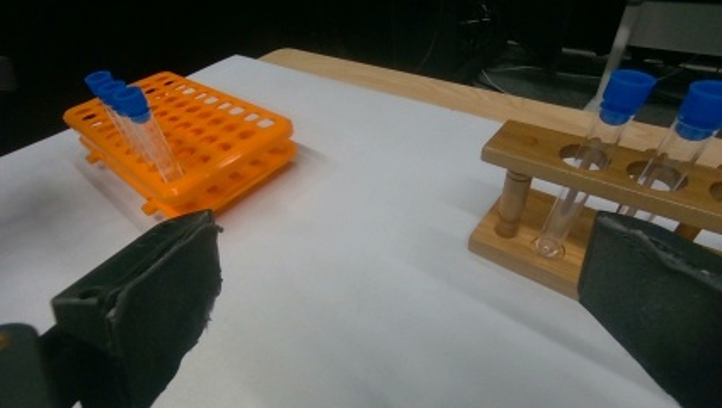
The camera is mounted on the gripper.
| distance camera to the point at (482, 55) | 180.0 centimetres. |
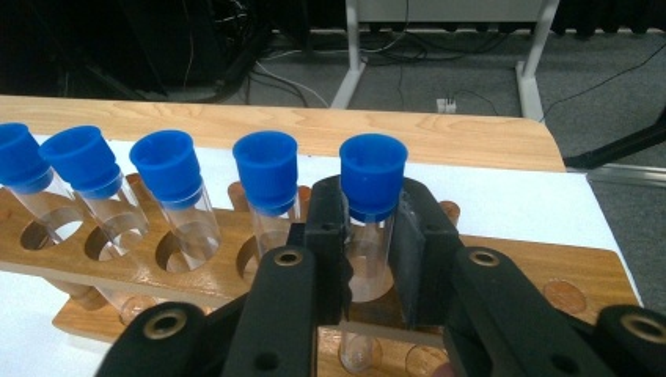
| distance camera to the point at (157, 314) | 5.8 centimetres. |
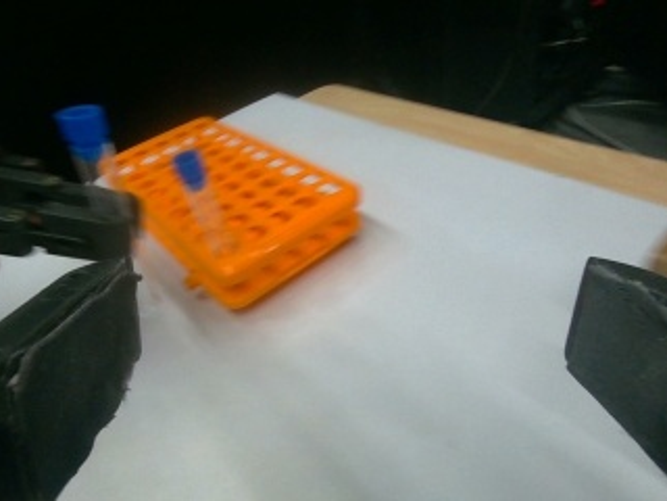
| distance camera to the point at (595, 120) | 169.2 centimetres. |
